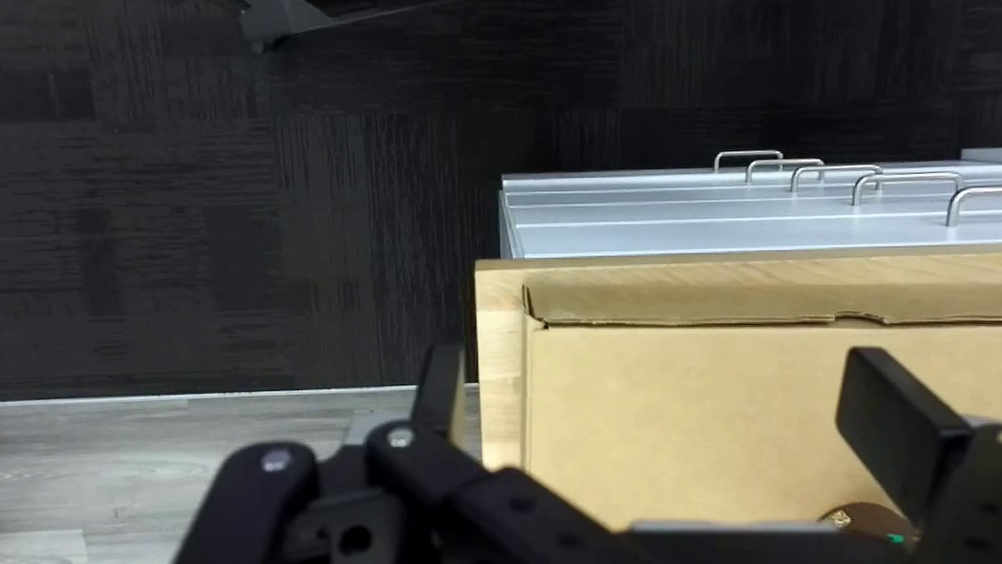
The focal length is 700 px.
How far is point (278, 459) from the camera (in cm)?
10.6
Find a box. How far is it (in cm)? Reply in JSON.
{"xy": [682, 376], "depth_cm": 33.7}
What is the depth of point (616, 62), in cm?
120.6
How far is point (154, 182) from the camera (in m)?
1.208
